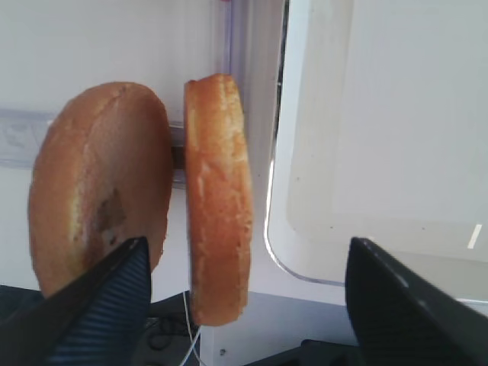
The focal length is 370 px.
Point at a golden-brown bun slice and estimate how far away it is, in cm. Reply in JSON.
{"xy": [219, 194], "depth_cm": 10.6}
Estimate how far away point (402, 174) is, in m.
0.195
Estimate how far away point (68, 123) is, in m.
0.120
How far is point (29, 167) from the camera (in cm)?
22.3
